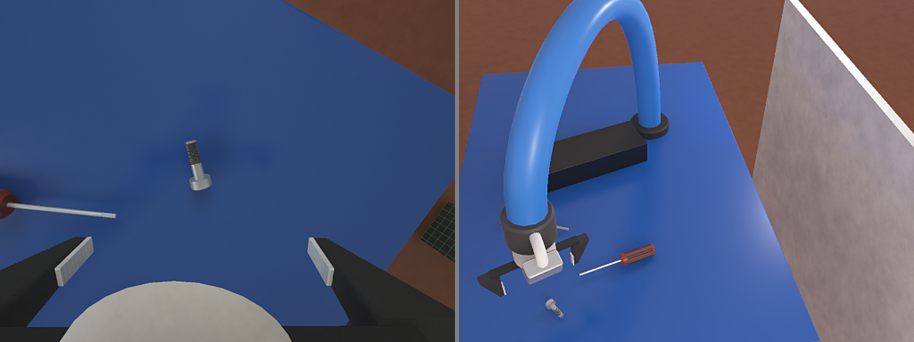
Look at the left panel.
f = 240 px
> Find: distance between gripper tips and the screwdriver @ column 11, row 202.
Distance from the fingertips to the screwdriver @ column 11, row 202: 5.8 inches.
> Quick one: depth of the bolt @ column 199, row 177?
The distance from the camera to the bolt @ column 199, row 177 is 6.4 inches.
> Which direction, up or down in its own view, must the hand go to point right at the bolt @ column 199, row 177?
Judging by the wrist camera, the tool tip reaches alignment with the bolt @ column 199, row 177 by moving up.
